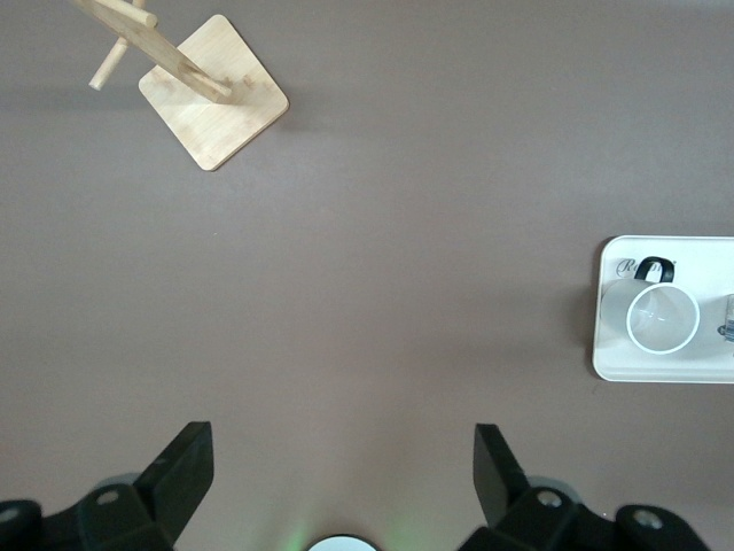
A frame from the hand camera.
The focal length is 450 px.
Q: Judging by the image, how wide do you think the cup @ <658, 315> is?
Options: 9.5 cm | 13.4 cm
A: 9.5 cm
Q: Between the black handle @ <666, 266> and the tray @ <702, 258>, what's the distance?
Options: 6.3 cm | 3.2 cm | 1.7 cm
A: 6.3 cm
